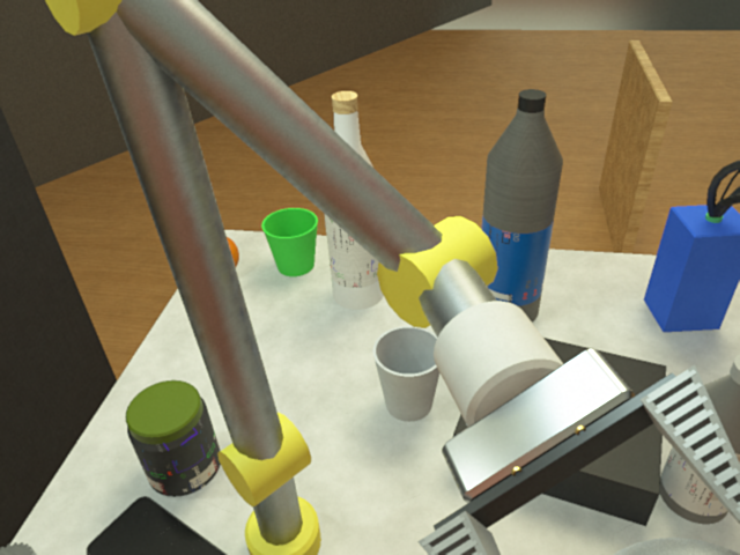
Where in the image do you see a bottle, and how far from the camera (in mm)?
(522, 202), 722 mm

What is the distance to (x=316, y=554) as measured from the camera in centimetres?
59.4

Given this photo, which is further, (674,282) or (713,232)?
(674,282)

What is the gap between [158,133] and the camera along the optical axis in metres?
0.355

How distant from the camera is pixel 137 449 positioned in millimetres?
615

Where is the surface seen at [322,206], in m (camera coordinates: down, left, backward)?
(-0.043, 0.029, -0.372)

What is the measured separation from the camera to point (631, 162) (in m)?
2.180

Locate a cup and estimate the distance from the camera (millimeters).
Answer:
[295, 249], 914 millimeters

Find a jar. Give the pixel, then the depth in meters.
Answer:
(174, 437), 0.604 meters

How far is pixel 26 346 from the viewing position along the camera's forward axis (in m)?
1.104

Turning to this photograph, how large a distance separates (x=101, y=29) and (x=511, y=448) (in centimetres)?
29.6

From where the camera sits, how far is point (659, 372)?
69.4 centimetres

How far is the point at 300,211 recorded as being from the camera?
96.0 cm

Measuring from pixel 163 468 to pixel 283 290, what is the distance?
36.1 cm

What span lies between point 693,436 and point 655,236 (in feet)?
7.927

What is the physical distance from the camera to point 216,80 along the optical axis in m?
0.333

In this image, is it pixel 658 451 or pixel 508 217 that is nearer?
pixel 658 451

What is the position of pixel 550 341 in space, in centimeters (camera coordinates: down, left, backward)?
(7.7, -21.6, -74.1)

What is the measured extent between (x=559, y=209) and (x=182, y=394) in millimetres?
2259

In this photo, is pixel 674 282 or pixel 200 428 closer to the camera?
pixel 200 428
